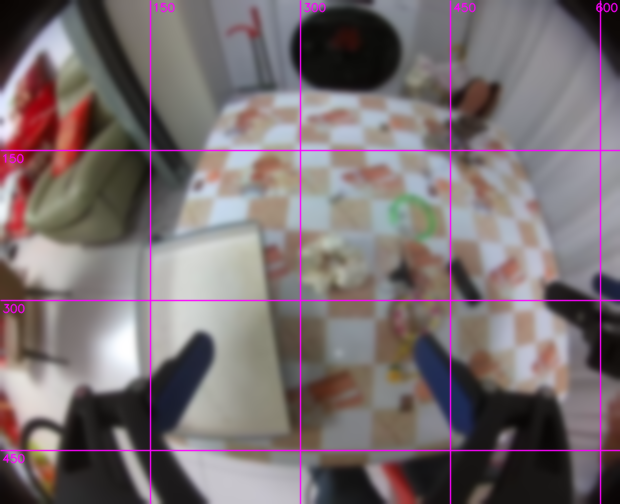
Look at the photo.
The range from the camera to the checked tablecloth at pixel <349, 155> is 0.408 m.
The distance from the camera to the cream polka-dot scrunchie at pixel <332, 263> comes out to 0.326 m.
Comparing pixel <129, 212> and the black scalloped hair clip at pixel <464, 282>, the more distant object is pixel <129, 212>.
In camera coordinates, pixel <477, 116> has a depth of 0.647 m.
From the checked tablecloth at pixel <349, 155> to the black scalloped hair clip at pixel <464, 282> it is 0.299 m.
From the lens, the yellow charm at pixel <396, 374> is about 0.283 m away.
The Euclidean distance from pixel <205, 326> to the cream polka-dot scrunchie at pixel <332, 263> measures 0.201 m.
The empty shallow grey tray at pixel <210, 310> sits 0.317 m from the camera.
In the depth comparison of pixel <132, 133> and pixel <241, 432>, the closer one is pixel <241, 432>.
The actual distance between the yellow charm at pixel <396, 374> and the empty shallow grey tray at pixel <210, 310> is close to 0.273 m.
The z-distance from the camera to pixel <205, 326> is 0.309 m.
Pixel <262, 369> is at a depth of 0.291 m.
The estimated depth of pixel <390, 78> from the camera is 0.837 m.
